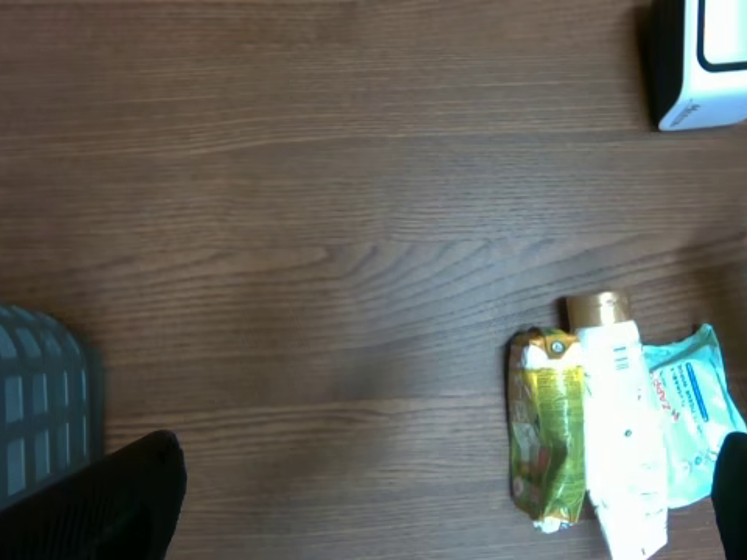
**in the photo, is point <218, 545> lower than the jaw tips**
Yep.

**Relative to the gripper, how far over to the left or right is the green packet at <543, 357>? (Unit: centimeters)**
About 7.3 cm right, I think.

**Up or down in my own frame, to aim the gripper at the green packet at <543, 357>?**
Move down.

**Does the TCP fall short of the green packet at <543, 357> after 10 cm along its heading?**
yep

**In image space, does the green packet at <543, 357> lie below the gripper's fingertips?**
Nope.

